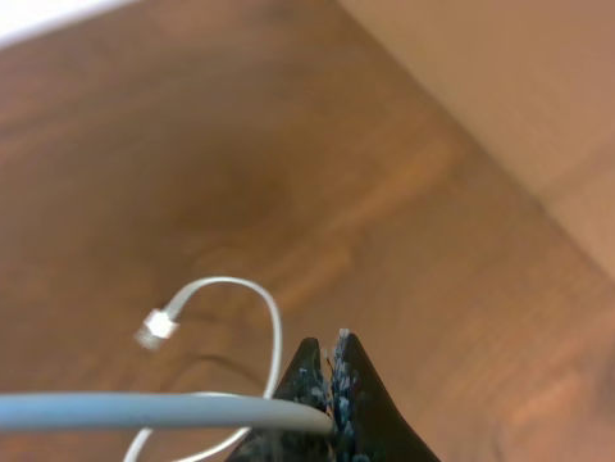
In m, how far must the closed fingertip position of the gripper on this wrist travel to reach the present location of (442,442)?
0.242

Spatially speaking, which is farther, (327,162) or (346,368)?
(327,162)

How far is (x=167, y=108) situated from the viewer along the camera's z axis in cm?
37.8

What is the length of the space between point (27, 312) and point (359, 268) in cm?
24.4

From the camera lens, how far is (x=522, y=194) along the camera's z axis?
0.376 metres

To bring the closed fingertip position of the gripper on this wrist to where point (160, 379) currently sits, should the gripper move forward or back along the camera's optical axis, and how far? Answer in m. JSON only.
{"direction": "forward", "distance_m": 0.194}

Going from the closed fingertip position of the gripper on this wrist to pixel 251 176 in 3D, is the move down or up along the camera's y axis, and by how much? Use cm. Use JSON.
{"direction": "up", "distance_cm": 8.1}

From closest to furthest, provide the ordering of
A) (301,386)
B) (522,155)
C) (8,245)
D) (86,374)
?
(301,386)
(86,374)
(8,245)
(522,155)

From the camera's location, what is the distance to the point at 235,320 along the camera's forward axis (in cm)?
30.9

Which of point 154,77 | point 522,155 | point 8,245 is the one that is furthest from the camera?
point 154,77

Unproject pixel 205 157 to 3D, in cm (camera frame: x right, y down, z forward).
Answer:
(-8.8, -6.4, 36.2)

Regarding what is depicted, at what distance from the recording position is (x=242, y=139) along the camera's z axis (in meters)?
0.373

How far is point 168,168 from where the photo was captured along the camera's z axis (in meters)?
0.354

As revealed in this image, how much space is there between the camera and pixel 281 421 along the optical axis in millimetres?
60

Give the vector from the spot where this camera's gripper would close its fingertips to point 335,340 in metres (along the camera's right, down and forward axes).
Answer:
(0.018, 0.047, 0.213)

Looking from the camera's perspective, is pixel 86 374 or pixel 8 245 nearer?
pixel 86 374

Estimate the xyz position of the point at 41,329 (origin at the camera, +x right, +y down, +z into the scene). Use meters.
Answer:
(-0.186, 0.069, 0.295)

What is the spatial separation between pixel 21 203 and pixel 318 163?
0.787 ft

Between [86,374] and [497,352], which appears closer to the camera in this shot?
[86,374]

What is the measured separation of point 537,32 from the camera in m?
0.302

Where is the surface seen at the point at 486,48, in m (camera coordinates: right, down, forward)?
(0.151, -0.154, 0.344)

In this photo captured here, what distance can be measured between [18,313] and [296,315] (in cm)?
19.6

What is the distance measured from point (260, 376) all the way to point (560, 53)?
1.049 feet

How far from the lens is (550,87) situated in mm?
316

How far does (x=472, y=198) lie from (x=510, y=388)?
0.160 m

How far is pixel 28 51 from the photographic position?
0.387m

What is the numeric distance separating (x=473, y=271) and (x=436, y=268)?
3.2 cm
